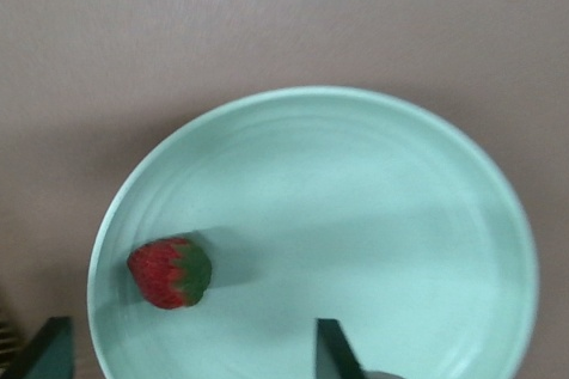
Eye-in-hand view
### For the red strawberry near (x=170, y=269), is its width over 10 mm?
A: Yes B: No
A: Yes

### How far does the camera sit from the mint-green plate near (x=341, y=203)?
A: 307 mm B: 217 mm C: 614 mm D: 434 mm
B: 217 mm

